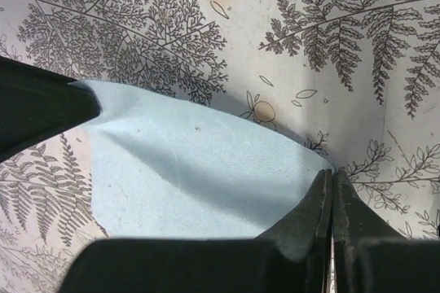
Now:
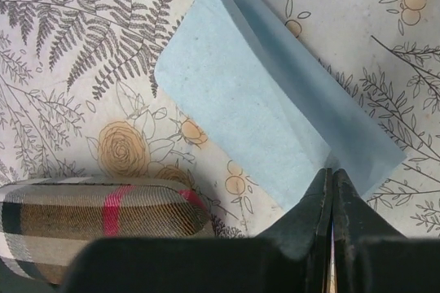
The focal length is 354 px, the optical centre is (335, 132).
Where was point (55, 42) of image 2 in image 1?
[15, 210]
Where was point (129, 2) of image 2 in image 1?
[48, 167]
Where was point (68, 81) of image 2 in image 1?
[42, 237]
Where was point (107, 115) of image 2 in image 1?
hidden
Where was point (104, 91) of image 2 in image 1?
[70, 239]
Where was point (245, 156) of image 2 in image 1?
hidden
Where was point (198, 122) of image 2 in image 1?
hidden
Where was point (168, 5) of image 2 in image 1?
[76, 163]
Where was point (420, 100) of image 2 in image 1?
hidden
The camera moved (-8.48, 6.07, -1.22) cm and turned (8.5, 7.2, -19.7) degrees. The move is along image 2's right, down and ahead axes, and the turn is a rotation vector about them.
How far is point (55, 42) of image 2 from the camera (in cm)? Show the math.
Match in image 1: (15, 210)
Lens distortion: too large to triangulate
Estimated depth ≈ 22.0 cm
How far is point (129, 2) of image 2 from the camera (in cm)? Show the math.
Match in image 1: (48, 167)
Lens distortion: small
Without the rotation = (48, 167) rotated by (-8.5, -7.2, 19.7) degrees = (-39, 107)
Shift in x = -39 - 129 = -168 px
Pixels from centre = -39 - 335 = -374 px
Depth = (focal length · move right - pixels from centre · move ahead) / shift = (354 · (-8.48) - (-374) · (-1.22)) / (-168) = (-3001.92 - 456.28) / (-168) = -3458.2 / (-168) = 20.6 cm
